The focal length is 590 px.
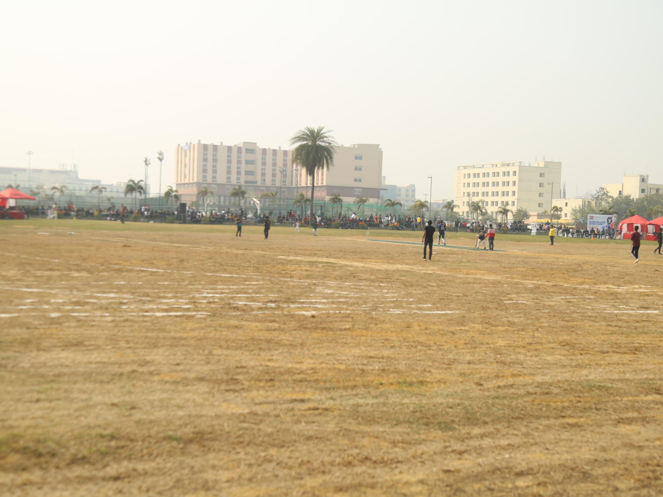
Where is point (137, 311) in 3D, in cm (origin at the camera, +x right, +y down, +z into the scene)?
(-309, 101, 936)

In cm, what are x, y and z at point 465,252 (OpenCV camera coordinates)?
(722, 22, 3157)

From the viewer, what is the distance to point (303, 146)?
2864 inches

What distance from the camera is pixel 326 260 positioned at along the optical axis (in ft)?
72.5

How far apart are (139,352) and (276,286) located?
6.85m

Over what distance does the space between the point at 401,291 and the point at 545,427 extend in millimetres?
8561

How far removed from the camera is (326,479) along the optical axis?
397 cm

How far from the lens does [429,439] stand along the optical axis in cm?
476

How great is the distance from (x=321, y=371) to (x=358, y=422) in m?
1.51

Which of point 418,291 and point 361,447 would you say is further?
point 418,291

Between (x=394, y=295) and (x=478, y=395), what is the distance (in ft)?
23.0

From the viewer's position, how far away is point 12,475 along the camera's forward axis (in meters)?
3.66

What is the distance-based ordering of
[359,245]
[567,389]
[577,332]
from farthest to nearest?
[359,245]
[577,332]
[567,389]

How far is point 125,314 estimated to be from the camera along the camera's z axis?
29.8 feet

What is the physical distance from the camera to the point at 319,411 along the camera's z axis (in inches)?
206

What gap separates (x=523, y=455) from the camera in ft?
14.9

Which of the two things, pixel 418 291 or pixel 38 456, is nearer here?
pixel 38 456

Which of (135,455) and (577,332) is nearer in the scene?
(135,455)

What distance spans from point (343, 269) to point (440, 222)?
826 inches

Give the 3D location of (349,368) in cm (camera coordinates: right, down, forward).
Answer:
(21, 137, 674)

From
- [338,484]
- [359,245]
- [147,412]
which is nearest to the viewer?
[338,484]

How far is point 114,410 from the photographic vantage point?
15.9 feet

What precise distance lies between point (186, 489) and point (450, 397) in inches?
119
